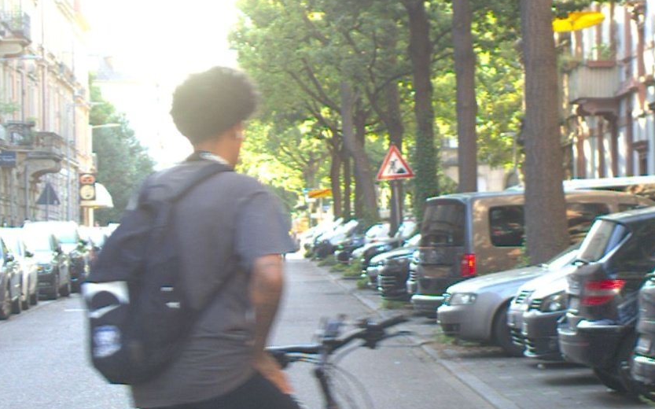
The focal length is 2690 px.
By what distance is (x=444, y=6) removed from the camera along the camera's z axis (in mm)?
56997

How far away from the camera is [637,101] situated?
78.3 m

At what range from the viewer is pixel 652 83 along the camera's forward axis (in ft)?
245

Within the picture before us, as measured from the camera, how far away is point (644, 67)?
7804 centimetres
